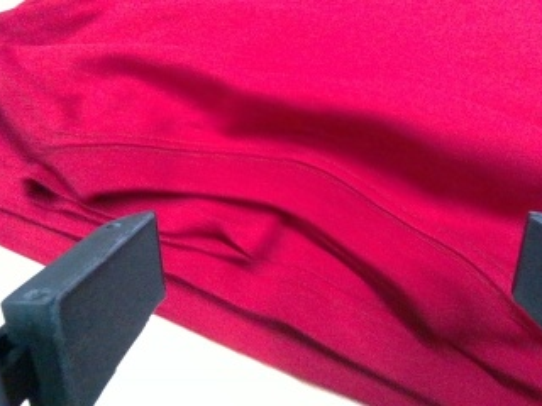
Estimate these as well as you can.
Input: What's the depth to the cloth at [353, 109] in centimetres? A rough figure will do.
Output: 17 centimetres
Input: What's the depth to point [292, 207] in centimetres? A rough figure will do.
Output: 16 centimetres
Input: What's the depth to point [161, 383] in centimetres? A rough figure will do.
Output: 14 centimetres
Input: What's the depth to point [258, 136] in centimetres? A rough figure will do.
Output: 19 centimetres
